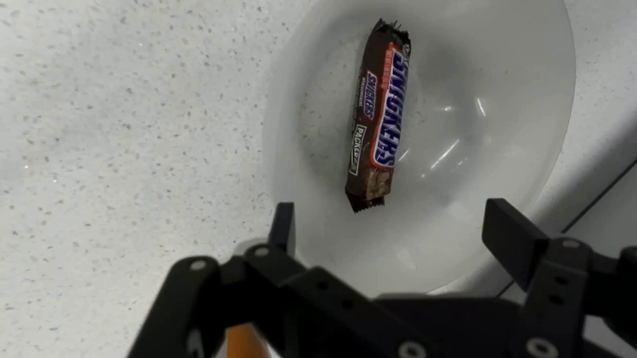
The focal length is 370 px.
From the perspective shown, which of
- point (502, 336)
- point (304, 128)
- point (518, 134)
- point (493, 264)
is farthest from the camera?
point (493, 264)

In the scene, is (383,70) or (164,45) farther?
(383,70)

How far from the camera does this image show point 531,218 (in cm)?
40.9

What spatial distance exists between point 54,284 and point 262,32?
0.201 m

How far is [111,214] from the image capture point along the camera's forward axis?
8.81 inches

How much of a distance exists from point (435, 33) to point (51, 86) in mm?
236

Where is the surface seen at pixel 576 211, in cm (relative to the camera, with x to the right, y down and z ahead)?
(30.8, 3.9, 44.1)

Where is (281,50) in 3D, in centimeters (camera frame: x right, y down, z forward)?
(-2.5, -8.1, 22.9)

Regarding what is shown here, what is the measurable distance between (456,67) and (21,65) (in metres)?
0.269

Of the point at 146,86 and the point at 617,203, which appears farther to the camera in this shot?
the point at 617,203

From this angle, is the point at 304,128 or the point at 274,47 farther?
the point at 304,128

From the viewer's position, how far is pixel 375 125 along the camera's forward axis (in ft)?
0.797

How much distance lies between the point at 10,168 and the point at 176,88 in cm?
9.5

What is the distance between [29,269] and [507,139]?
13.80 inches

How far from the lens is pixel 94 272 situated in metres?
0.232

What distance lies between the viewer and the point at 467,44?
0.863 feet

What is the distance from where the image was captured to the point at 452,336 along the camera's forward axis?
0.279 feet

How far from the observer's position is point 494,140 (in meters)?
0.307

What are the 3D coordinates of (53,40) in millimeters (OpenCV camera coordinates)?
(-133, -69, 182)

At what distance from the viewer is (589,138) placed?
0.394 meters

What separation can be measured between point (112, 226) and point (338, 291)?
0.190 m

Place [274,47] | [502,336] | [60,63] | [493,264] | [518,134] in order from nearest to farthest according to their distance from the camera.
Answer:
1. [502,336]
2. [60,63]
3. [274,47]
4. [518,134]
5. [493,264]

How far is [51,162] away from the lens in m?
0.201
